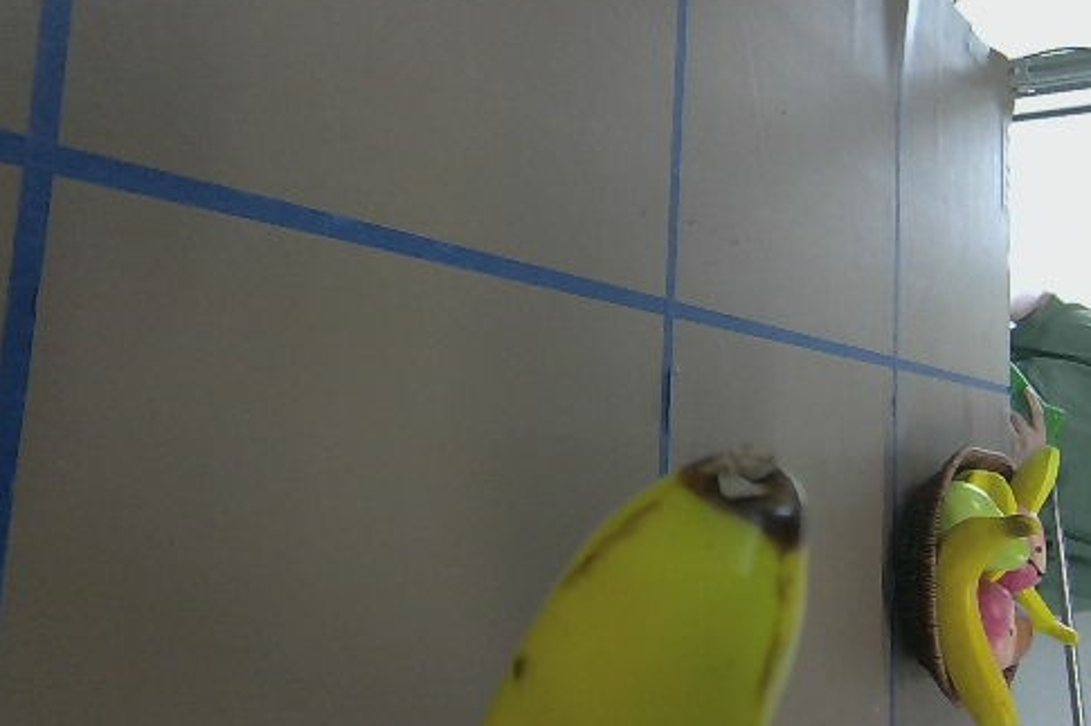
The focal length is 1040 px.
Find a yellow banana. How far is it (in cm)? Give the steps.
Pixel: (639, 693)
Opposite edges: (543, 606), (770, 715)
Size in the image = sqrt((770 - 543)**2 + (715 - 606)**2) = 252 px
Actual size ~ 3.4 cm
Depth = focal length * actual size / size in the image = 1040 * 3.4 / 252 = 14.0 cm
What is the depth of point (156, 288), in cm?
35.9
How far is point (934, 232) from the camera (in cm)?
102.4
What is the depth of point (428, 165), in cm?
46.6
